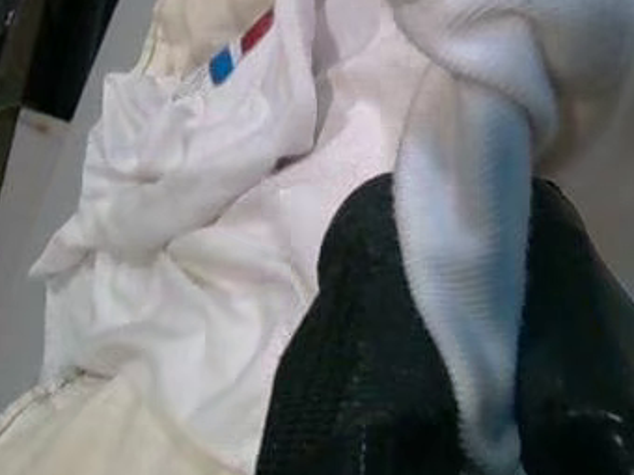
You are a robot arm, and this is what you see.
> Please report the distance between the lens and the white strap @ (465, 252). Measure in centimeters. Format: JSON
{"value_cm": 6.1}
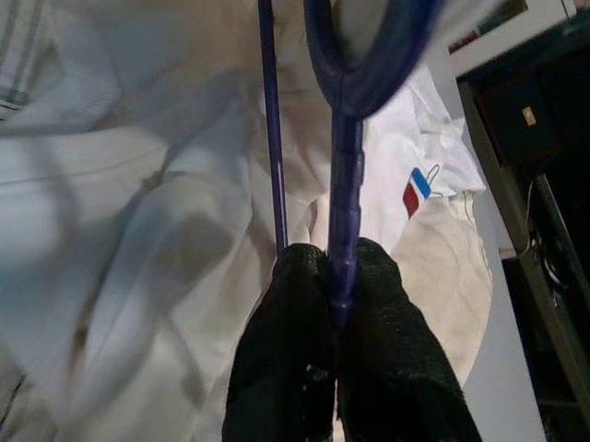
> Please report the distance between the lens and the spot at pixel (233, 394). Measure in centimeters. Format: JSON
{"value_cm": 6.1}
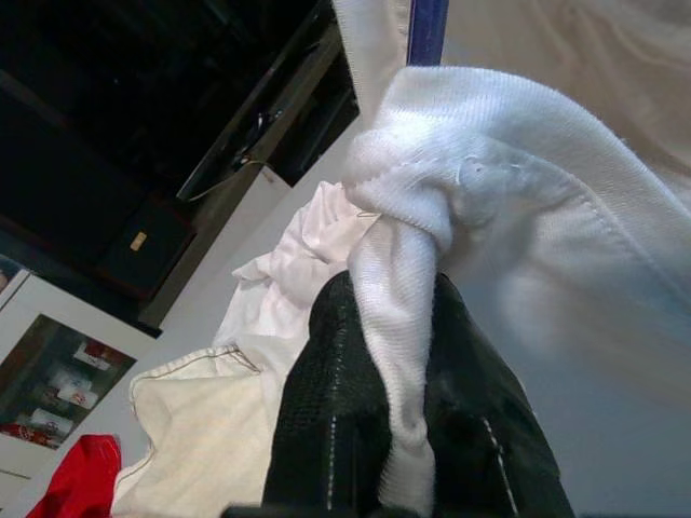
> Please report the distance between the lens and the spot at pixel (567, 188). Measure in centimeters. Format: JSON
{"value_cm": 7.4}
